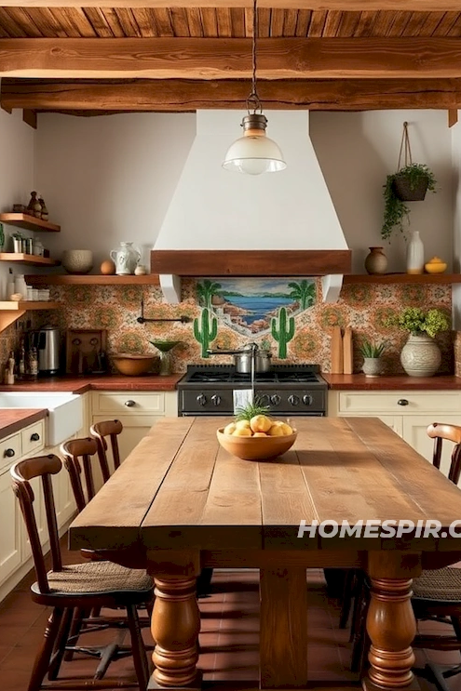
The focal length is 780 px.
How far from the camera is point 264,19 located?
413 cm

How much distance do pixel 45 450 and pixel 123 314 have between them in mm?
1846

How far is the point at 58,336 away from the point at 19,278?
2.28ft

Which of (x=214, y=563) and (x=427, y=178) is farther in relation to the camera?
(x=427, y=178)

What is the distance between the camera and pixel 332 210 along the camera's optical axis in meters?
5.24

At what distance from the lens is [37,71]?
4.38m

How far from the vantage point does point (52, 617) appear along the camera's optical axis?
268 centimetres

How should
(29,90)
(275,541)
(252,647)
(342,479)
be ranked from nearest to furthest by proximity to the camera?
(275,541) < (342,479) < (252,647) < (29,90)

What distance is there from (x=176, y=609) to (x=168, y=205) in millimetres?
3979

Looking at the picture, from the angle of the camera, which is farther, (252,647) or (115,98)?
(115,98)

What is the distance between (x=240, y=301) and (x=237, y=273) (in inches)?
26.2

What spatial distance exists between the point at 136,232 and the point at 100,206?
338 millimetres

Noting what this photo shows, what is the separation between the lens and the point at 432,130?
5.74 m

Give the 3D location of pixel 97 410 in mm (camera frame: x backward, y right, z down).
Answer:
(-5222, -885, 432)

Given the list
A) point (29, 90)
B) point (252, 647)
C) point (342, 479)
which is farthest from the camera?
point (29, 90)

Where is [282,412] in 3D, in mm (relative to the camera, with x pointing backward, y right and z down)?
(-5093, 340, 436)

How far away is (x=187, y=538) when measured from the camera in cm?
210

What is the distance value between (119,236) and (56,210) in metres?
0.51

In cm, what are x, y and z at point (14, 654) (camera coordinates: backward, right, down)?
(-318, -86, 124)

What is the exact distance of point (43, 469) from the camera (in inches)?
106

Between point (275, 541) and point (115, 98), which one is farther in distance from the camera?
point (115, 98)

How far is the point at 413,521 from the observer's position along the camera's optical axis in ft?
6.92

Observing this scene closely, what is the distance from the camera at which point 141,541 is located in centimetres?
210
